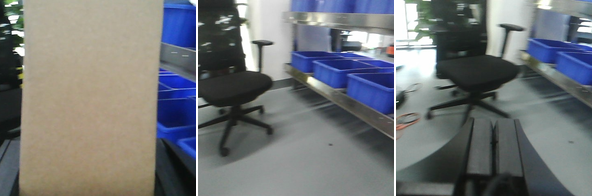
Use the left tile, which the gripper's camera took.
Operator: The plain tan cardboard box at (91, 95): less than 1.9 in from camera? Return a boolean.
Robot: false
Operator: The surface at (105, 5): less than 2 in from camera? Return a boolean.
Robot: false
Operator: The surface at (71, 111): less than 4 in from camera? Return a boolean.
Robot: true
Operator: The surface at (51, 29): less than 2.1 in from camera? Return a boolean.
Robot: false
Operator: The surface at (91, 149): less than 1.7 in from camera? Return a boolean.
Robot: false
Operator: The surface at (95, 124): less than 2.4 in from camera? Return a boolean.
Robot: false
